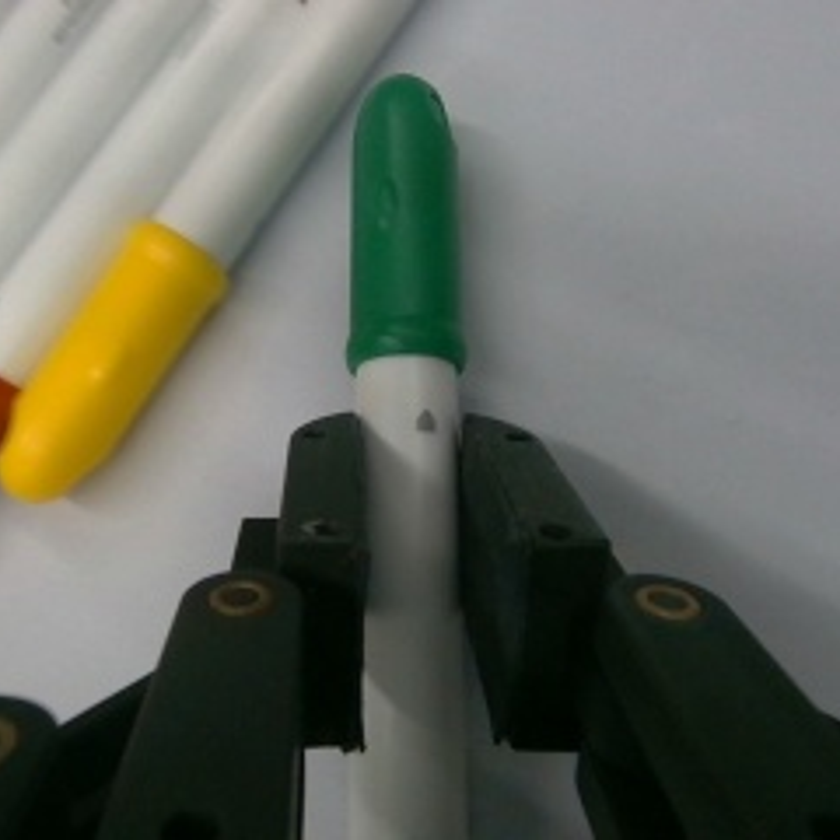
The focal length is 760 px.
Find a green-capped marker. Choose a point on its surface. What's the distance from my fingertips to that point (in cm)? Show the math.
Where the fingertips would meet: pixel (392, 464), depth ≈ 11.2 cm
Green-capped marker: pixel (404, 264), depth ≈ 9.3 cm
Ahead = object depth - fingertip depth = 9.3 - 11.2 = -1.9 cm
Right of the fingertips ≈ 0.0 cm
Down from the fingertips ≈ -2.6 cm
Straight-line distance = √(ahead² + right² + down²) = √((-1.9)² + 0.0² + (-2.6)²) = 3.2 cm
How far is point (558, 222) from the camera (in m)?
0.125
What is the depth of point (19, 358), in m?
0.121
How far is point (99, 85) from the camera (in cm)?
13.0
